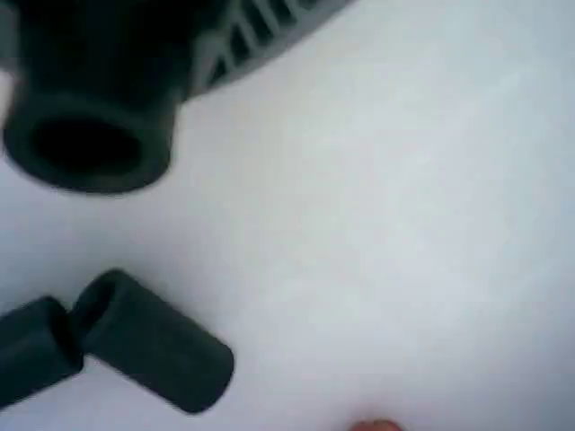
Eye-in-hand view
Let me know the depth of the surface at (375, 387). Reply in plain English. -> The surface at (375, 387) is at a depth of 15.9 centimetres.
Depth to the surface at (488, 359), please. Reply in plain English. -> The surface at (488, 359) has a depth from the camera of 15.8 centimetres.
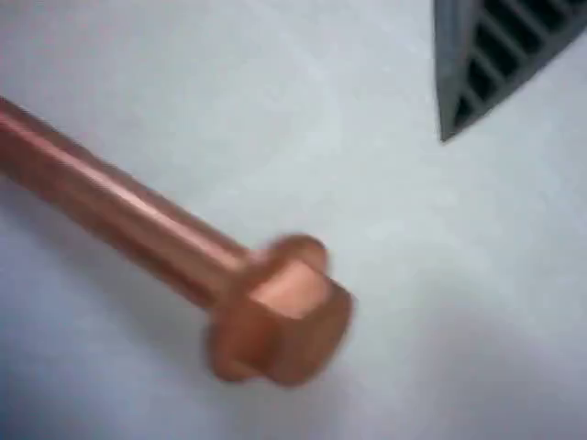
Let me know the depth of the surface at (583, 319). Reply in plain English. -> The surface at (583, 319) is at a depth of 14.5 centimetres.
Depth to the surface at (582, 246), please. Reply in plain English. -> The surface at (582, 246) has a depth from the camera of 13.1 centimetres.
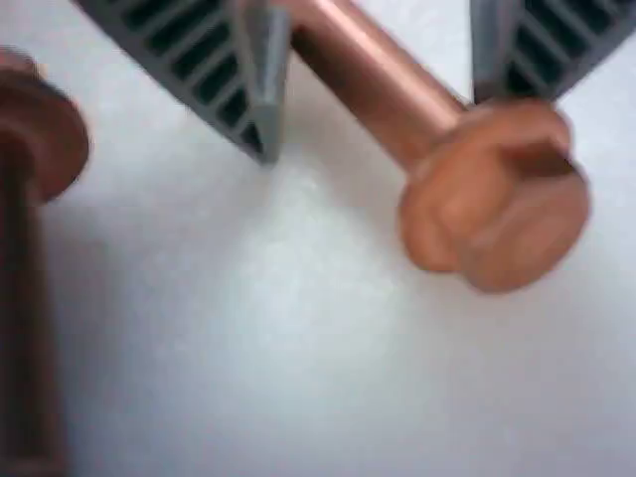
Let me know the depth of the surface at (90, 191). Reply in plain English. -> The surface at (90, 191) is at a depth of 13.7 centimetres.
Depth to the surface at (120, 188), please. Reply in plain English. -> The surface at (120, 188) has a depth from the camera of 13.3 centimetres.
